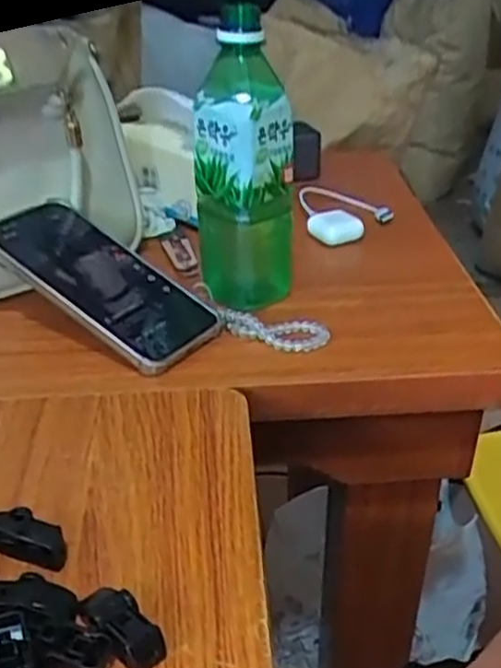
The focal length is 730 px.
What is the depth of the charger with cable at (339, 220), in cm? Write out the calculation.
Edges: (298, 191), (392, 220)
True span ≈ 9.8 cm
Span in the image = sqrt((392 - 298)^2 + (220 - 191)^2) = 98 px
Depth = focal length * true span / span in the image = 730 * 9.8 / 98 = 73.0 cm
